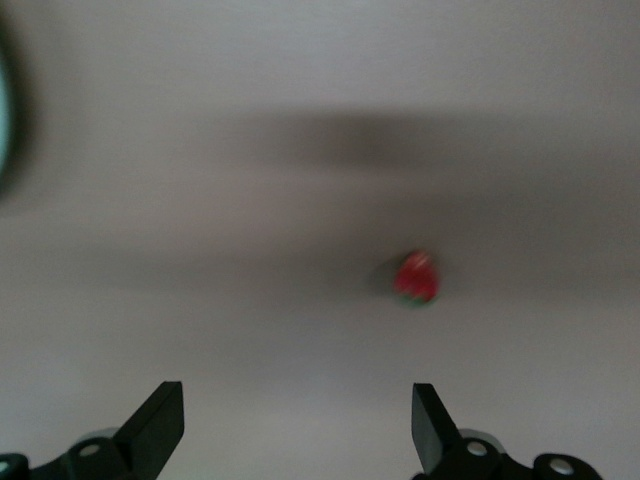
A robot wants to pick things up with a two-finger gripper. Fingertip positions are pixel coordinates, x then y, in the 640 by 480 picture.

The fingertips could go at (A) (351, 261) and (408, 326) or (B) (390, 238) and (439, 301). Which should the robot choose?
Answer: B

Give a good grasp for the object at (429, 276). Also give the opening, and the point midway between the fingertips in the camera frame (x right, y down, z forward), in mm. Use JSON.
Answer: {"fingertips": [[380, 282], [447, 261]], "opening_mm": 47, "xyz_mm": [62, 19, 265]}

